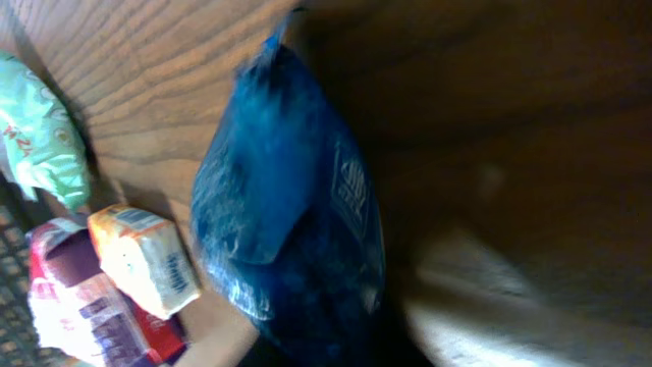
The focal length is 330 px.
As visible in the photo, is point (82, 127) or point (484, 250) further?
point (82, 127)

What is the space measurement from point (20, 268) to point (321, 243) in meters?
0.639

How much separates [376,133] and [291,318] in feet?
0.140

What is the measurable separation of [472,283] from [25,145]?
0.259 m

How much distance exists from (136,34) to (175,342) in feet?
0.766

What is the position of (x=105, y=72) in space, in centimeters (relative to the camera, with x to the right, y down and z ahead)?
(-10.6, -5.3, 15.9)

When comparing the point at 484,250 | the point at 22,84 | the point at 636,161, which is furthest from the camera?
the point at 22,84

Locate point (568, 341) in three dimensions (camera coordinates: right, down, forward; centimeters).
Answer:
(4.9, 3.2, 6.5)

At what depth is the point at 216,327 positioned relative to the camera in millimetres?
210

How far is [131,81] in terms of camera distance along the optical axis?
5.65 inches

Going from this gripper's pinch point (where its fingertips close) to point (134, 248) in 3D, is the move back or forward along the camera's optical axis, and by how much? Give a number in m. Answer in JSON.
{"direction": "forward", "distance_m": 0.073}

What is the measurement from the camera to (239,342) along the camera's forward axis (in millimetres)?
192

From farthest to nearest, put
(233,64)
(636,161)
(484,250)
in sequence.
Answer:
(233,64)
(484,250)
(636,161)

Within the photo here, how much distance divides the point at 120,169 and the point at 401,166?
0.195 m

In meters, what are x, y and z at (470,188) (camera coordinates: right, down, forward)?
(0.029, 0.001, 0.066)

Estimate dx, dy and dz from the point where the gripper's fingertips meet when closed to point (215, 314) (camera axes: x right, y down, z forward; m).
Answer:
(-0.065, 0.046, 0.106)

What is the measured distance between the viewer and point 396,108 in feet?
0.226

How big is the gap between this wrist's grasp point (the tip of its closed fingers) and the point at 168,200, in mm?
116

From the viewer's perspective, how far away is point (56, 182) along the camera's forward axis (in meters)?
0.210

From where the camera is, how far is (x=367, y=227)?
0.224 feet

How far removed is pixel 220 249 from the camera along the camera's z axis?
6.4 cm

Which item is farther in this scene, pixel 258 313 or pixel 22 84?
pixel 22 84

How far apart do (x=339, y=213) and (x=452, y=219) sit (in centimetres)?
2.6

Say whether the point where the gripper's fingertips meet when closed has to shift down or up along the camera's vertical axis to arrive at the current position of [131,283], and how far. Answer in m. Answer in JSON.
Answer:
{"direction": "down", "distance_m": 0.022}

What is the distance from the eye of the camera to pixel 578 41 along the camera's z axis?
47 millimetres

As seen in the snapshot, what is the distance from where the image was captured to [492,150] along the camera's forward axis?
2.37 inches

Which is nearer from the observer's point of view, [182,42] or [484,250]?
[484,250]
